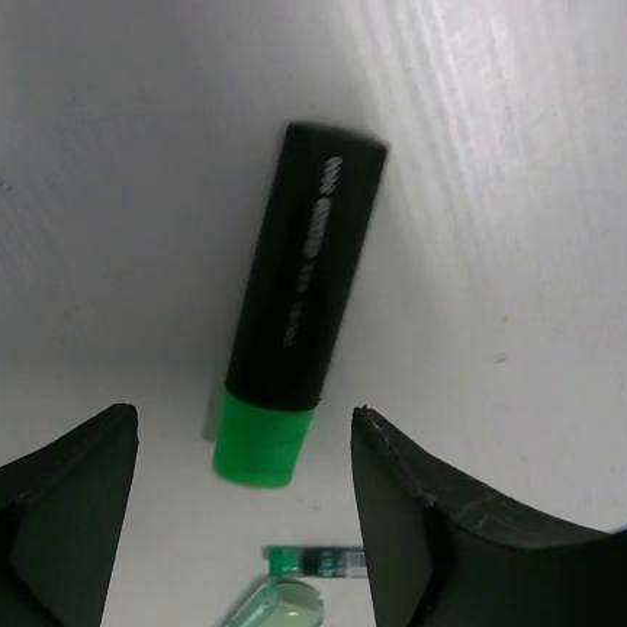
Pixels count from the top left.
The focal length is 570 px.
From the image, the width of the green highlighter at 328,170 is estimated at 26 mm.
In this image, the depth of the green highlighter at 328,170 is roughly 129 mm.
